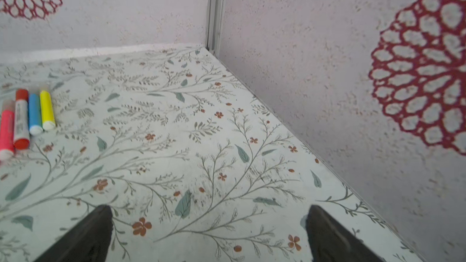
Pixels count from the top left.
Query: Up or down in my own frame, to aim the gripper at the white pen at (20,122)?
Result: down
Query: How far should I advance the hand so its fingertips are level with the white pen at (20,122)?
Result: 19.4 centimetres
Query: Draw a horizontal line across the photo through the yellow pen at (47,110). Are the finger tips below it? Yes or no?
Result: yes
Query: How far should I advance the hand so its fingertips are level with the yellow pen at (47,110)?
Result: 22.5 centimetres
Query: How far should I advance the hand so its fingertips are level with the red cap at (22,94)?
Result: 26.0 centimetres
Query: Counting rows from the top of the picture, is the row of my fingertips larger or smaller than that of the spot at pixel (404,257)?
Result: smaller
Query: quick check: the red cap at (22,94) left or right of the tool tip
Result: left
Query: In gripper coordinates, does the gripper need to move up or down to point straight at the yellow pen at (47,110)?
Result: down
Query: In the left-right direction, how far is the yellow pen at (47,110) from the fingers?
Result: left: 26.1 centimetres
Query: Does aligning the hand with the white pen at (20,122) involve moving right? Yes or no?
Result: no
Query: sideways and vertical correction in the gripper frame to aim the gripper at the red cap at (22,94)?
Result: left: 32.6 centimetres, down: 5.7 centimetres
